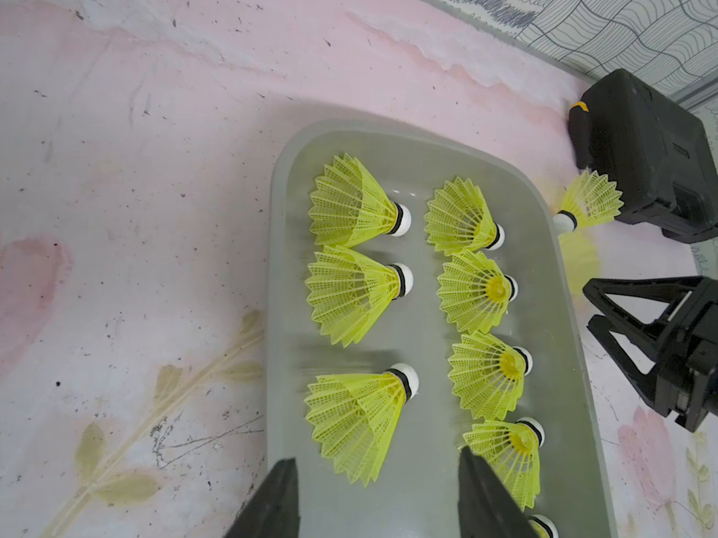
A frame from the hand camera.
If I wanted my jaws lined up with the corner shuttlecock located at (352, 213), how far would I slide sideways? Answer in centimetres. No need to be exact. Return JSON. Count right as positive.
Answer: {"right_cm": -2}
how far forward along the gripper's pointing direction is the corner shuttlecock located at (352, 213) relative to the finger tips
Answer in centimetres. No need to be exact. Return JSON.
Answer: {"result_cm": 18}
